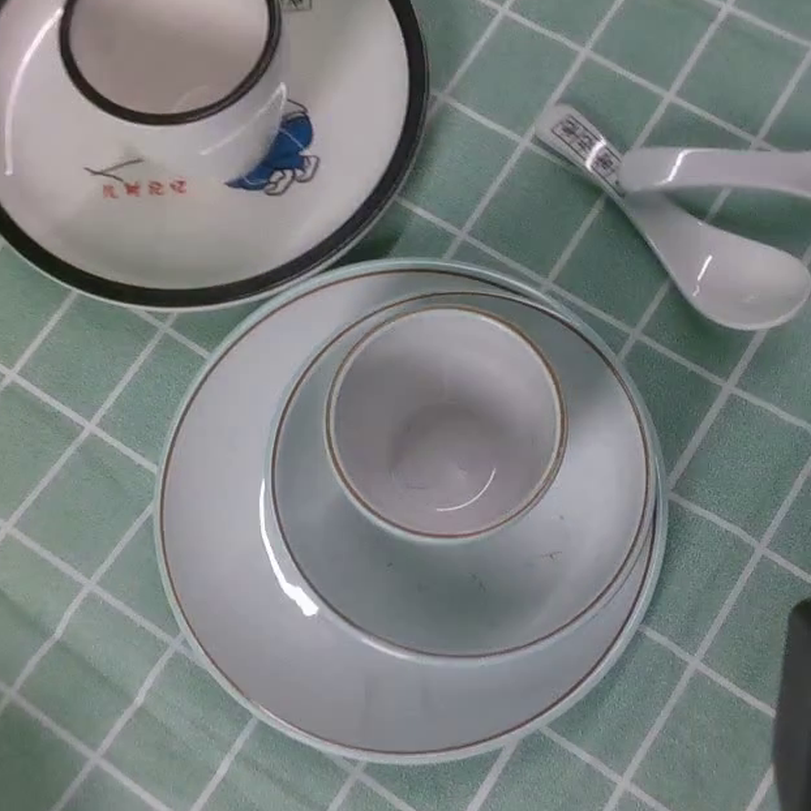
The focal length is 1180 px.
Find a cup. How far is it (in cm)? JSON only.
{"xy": [170, 39], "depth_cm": 41.4}
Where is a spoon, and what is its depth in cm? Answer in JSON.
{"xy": [743, 280], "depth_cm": 43.7}
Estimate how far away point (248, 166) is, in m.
0.458
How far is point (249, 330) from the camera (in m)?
0.437
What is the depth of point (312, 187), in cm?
46.9
